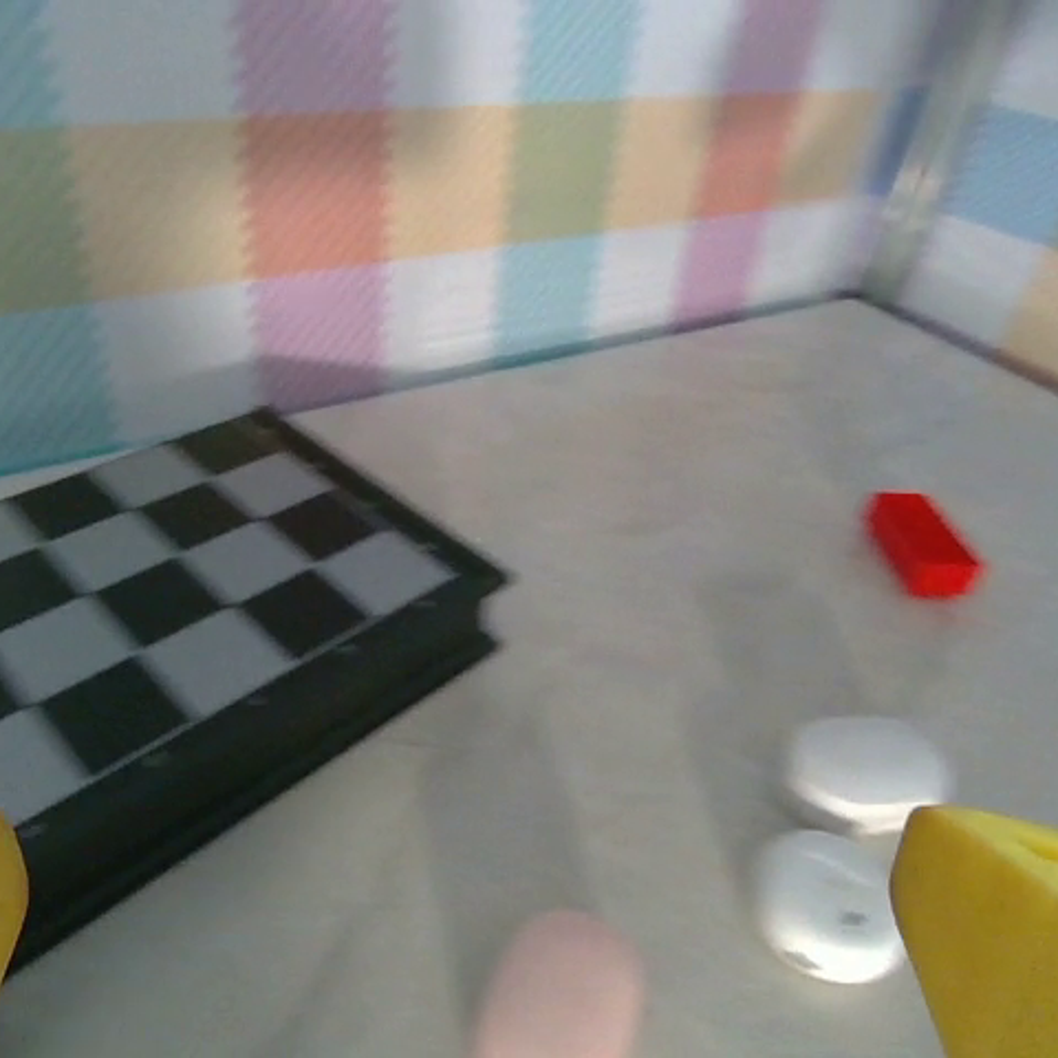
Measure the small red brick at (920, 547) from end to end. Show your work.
True size: about 6.7 cm
Edge pixels: (878, 494), (958, 596)
Size in the image = sqrt((958 - 878)^2 + (596 - 494)^2) = 130 px
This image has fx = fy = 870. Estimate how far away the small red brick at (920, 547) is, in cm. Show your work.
Distance from the camera = focal length * true size / size in the image = 870 * 6.7 / 130 = 44.8 cm
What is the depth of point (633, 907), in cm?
29.4
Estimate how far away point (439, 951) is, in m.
0.276
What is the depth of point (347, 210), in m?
0.507
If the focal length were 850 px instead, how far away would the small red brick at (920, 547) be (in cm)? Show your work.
Distance from the camera = focal length * true size / size in the image = 850 * 6.7 / 130 = 43.8 cm
